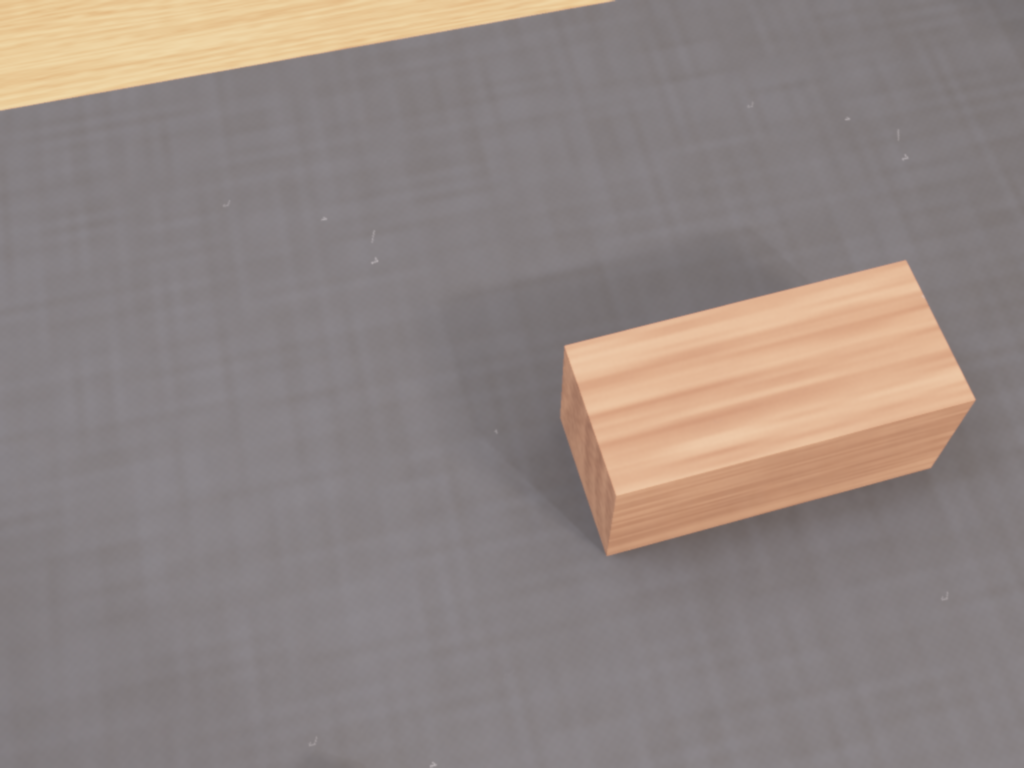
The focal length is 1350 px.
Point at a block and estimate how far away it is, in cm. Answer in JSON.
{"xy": [759, 405], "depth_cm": 30.8}
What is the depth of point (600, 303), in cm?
36.5
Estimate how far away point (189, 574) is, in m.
0.330
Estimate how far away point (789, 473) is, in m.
0.317
